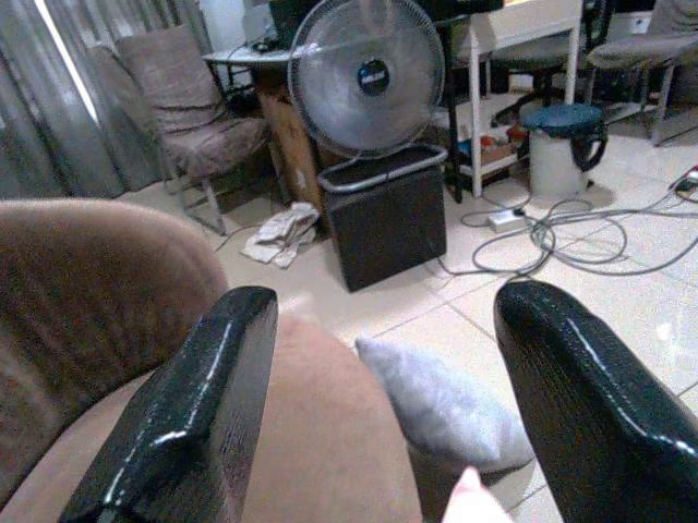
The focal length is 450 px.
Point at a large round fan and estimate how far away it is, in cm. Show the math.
Location: (366, 57)
Opposite edges: (288, 78), (443, 78)
Span in the image = 443 - 288 = 155 px
Physical span ≈ 45.5 cm
Depth = focal length * physical span / span in the image = 450 * 45.5 / 155 = 132.1 cm
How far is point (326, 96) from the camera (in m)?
1.25
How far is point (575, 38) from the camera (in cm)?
167.5
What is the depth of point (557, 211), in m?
1.60
